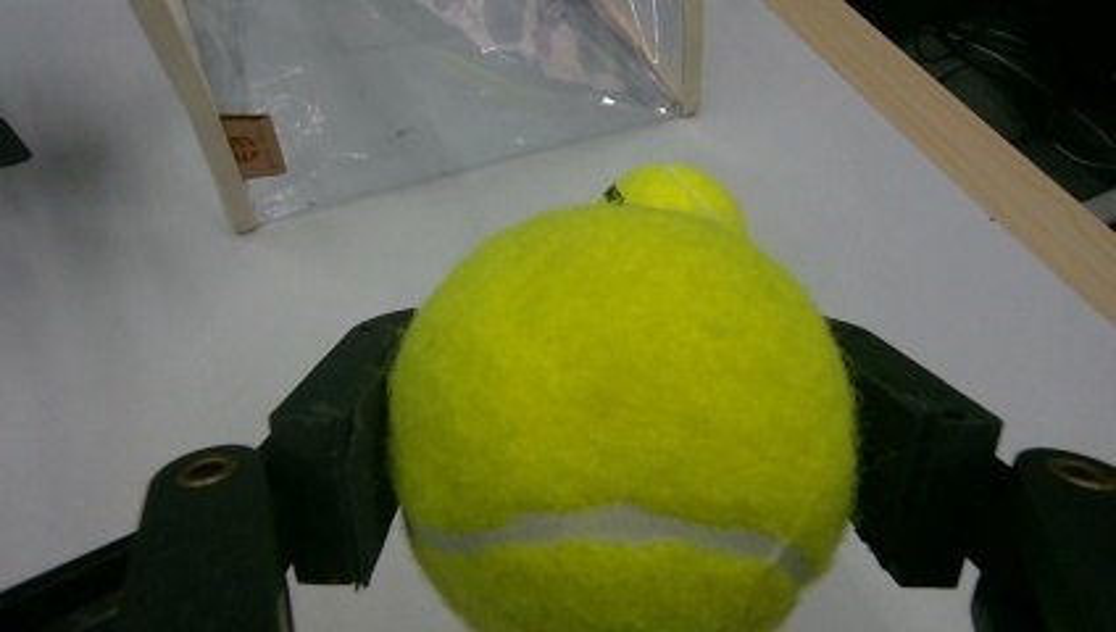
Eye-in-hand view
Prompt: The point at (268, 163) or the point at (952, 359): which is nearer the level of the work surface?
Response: the point at (952, 359)

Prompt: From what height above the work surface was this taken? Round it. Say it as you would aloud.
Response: twenty-two centimetres

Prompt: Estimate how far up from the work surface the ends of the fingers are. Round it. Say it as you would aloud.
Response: twelve centimetres

